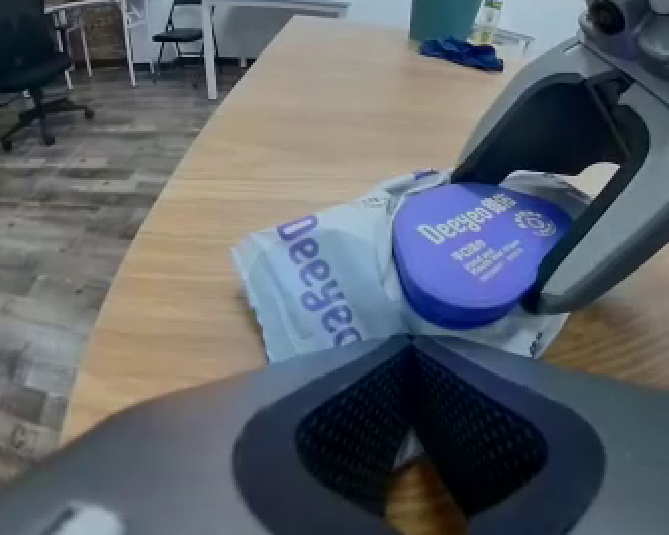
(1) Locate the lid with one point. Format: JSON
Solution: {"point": [478, 257]}
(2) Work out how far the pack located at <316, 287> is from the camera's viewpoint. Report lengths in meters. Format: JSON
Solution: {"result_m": 0.12}
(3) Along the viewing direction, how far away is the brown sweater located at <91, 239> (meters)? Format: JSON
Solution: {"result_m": null}
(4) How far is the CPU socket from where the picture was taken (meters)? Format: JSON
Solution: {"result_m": null}
